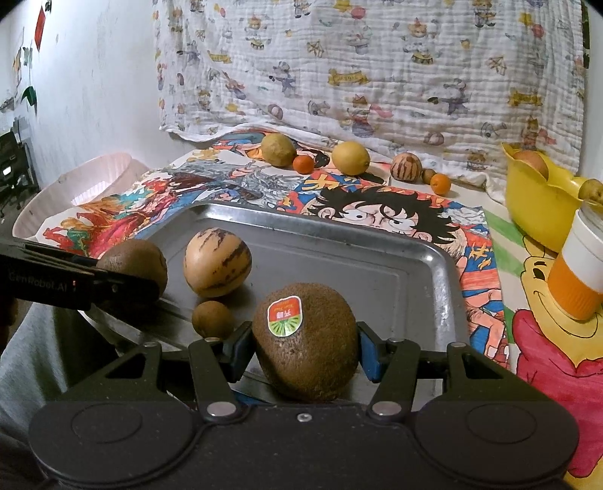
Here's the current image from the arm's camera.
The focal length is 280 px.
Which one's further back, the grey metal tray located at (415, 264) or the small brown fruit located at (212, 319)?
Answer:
the grey metal tray
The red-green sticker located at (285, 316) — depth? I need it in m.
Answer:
approx. 0.121m
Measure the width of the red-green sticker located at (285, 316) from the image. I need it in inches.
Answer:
approx. 0.6in
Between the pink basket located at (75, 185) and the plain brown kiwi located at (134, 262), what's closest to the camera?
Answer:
the plain brown kiwi
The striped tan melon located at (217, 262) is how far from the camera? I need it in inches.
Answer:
approx. 7.6in
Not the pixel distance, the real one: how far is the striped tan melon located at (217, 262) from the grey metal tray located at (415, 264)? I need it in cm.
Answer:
approx. 18.3cm
